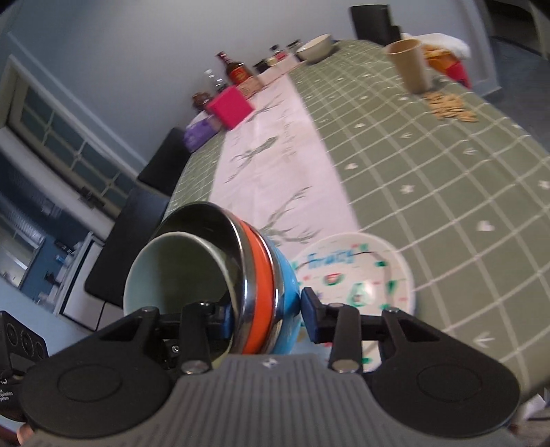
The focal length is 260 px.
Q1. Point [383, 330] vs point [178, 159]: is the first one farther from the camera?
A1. No

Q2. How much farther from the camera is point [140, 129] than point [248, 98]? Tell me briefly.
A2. by 0.191 metres

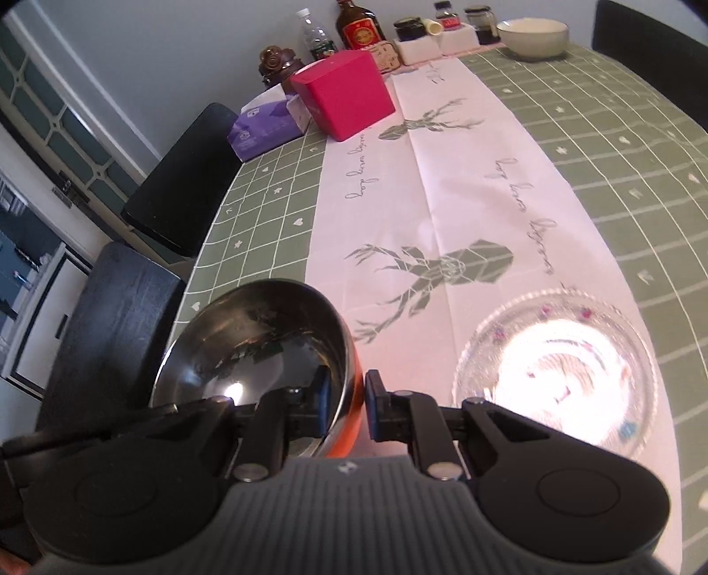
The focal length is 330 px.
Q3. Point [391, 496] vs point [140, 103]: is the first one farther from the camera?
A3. No

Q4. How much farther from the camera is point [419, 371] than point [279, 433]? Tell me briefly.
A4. by 0.171 metres

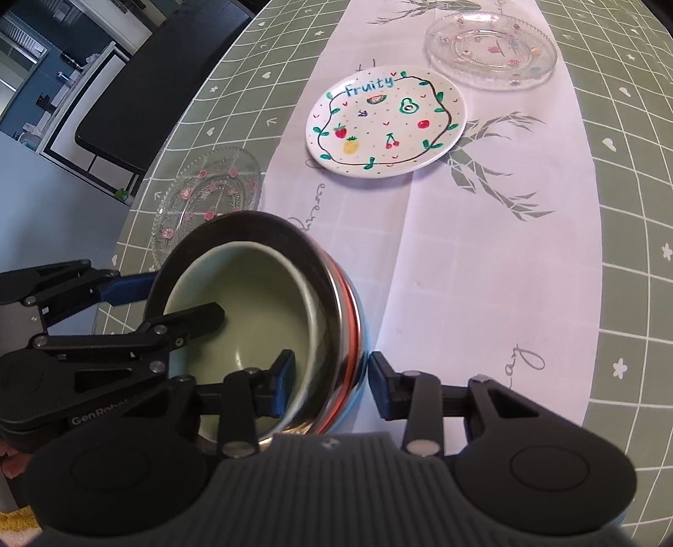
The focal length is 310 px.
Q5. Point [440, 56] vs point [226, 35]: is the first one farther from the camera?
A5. No

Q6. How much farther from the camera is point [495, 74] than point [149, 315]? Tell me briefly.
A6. by 0.077 metres

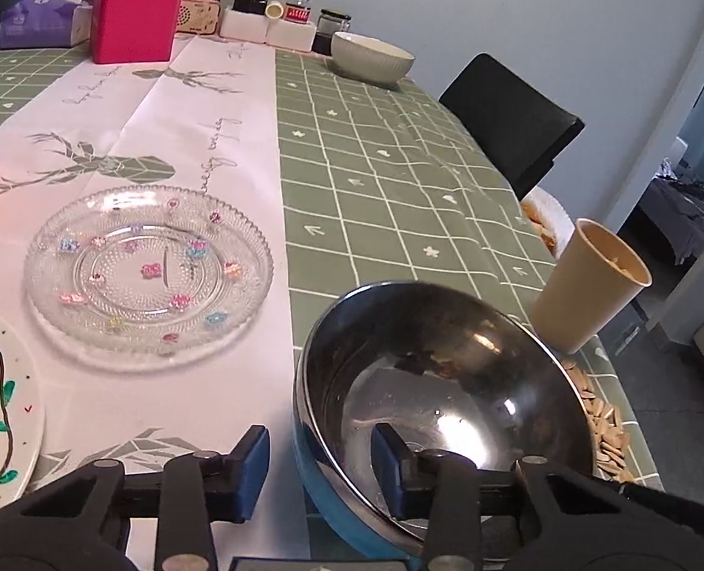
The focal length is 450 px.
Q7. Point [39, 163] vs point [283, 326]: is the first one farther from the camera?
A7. Yes

